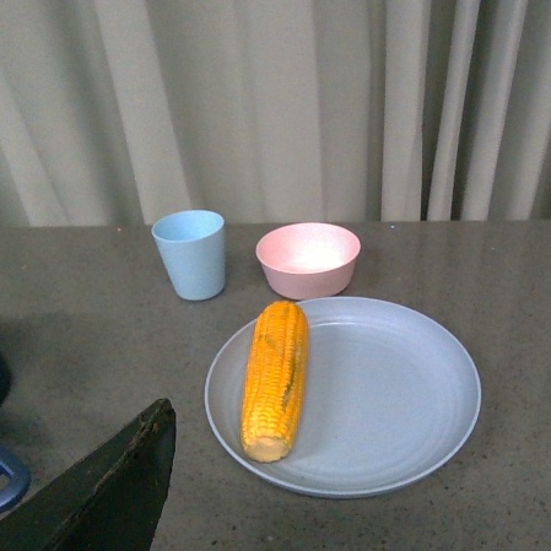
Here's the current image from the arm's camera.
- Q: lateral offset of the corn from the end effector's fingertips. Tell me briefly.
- Best guess: 5.3 cm left.
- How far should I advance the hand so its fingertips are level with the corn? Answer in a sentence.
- I'd say 21.7 cm.
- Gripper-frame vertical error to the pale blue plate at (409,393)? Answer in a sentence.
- It's 20.8 cm down.
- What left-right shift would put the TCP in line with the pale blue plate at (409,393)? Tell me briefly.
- 5.4 cm right, roughly.
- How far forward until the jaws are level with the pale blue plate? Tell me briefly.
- 24.5 cm more.
